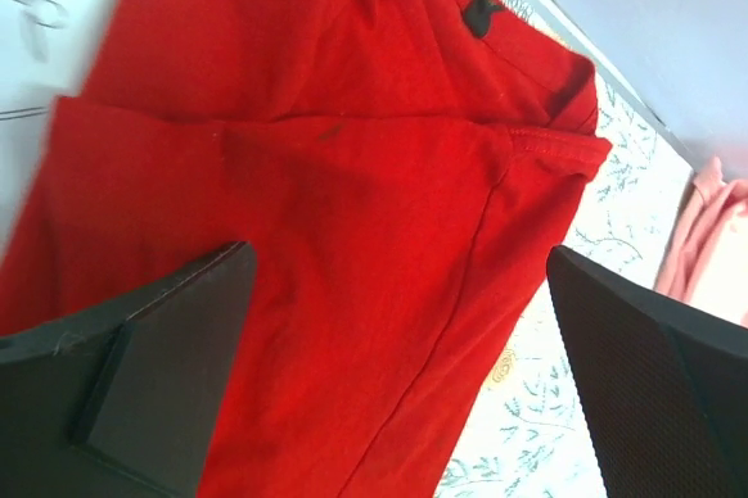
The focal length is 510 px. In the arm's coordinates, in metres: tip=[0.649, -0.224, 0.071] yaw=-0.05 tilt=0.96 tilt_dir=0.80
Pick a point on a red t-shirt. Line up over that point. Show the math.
Red t-shirt: pixel (292, 96)
Spot straight below the gripper: (319, 228)
Offset right in the picture ≈ -0.008 m
Offset up in the picture ≈ 0.046 m
Picture right, in the arm's axes = (cos(yaw), sin(yaw)) = (cos(-0.05), sin(-0.05)) = (0.999, -0.050)
Picture up, in the arm's axes = (-sin(yaw), cos(yaw)) = (0.050, 0.999)
Move = offset right * picture right + offset up * picture up = -0.008 * (0.999, -0.050) + 0.046 * (0.050, 0.999) = (-0.006, 0.046) m
New position = tip + move = (0.649, -0.224) + (-0.006, 0.046) = (0.643, -0.178) m
Distance to move = sqrt((-0.006)^2 + 0.046^2) = 0.046 m
Already lined up (within 0.02 m)? 0.046 >= 0.02, so no
